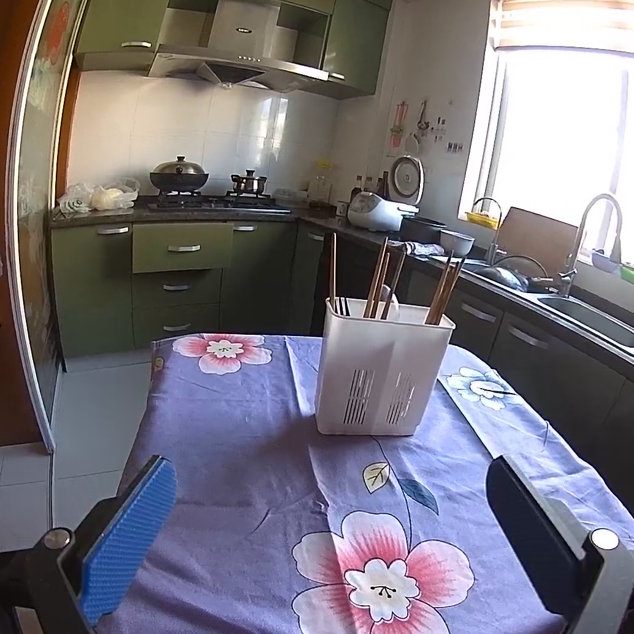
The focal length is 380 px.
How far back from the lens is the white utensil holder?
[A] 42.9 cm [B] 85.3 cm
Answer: A
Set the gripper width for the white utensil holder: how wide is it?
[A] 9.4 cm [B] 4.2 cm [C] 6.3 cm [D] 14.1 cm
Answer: D
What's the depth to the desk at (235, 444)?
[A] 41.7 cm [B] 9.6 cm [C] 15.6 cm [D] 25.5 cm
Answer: A
